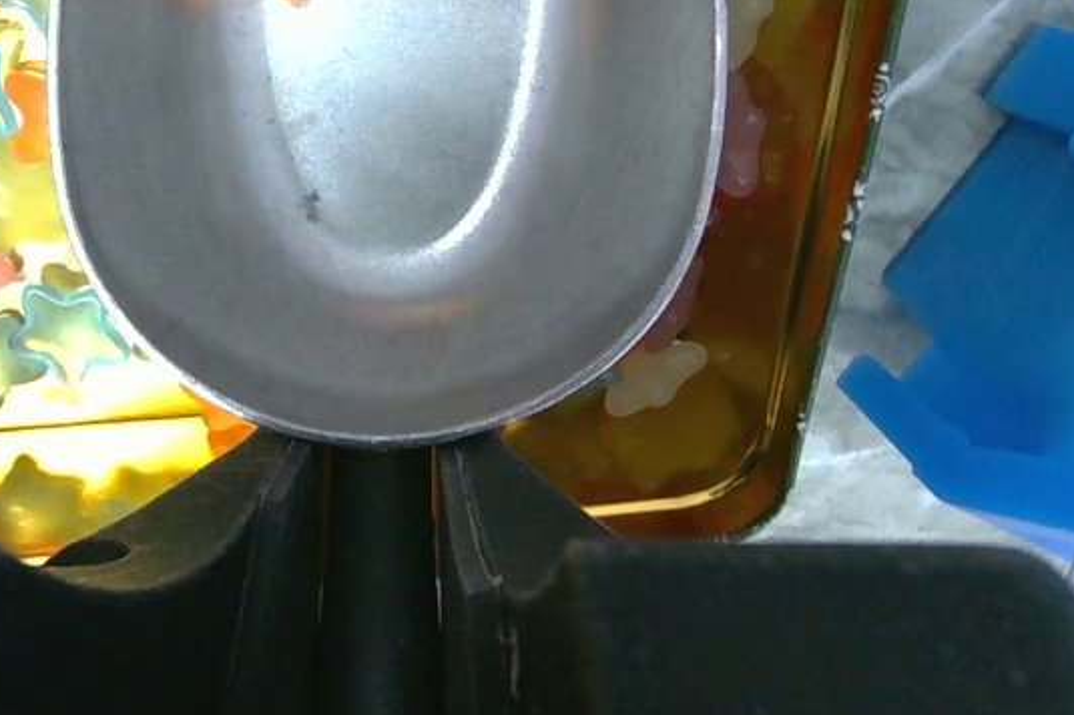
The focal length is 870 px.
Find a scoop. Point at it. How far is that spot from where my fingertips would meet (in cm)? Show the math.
Where the fingertips would meet: pixel (385, 391), depth ≈ 14.9 cm
Scoop: pixel (382, 169), depth ≈ 13.6 cm
Ahead = object depth - fingertip depth = 13.6 - 14.9 = -1.3 cm
Right of the fingertips ≈ 0.0 cm
Down from the fingertips ≈ -3.6 cm
Total distance = √(ahead² + right² + down²) = √((-1.3)² + 0.0² + (-3.6)²) = 3.8 cm
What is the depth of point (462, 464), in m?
0.099
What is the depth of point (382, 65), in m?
0.134
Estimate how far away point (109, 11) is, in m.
0.112
